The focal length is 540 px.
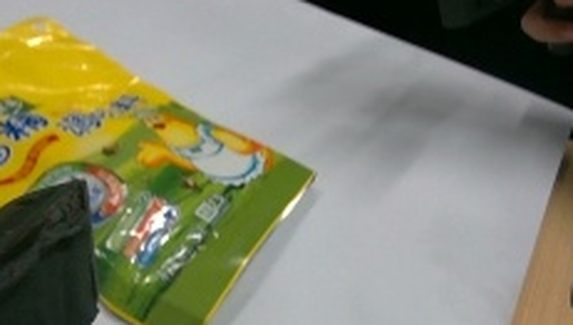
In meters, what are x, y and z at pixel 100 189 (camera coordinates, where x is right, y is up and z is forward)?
(-0.081, -0.012, 0.234)

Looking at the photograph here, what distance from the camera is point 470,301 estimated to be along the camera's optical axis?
0.849ft

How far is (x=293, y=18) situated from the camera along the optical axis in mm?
519

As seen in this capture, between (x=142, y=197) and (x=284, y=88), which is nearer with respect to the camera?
(x=142, y=197)

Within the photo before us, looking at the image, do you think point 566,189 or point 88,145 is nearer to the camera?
point 88,145

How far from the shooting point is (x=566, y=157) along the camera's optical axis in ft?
1.440

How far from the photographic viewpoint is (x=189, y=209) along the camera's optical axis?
238 mm

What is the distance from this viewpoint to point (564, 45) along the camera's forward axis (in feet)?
1.215

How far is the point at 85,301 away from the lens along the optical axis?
0.281 feet

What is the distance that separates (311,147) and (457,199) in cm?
9.5

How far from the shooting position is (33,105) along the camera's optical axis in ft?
0.938

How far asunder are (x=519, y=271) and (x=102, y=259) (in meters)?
0.212

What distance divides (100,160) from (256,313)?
101 millimetres

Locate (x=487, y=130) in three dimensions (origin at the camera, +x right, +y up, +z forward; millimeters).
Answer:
(154, 24, 413)

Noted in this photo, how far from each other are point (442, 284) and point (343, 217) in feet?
0.202

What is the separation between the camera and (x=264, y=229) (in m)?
0.247

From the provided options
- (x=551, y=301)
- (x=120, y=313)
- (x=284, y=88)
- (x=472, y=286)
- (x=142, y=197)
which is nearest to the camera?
(x=120, y=313)

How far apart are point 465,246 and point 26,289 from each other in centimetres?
26.0

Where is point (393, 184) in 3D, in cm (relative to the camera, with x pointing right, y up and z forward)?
(6.4, -1.4, 32.5)

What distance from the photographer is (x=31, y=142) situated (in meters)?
0.254

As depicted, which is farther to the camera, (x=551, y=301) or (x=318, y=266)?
(x=551, y=301)

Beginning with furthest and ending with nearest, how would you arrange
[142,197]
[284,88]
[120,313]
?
[284,88], [142,197], [120,313]

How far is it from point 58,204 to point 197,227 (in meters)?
0.151
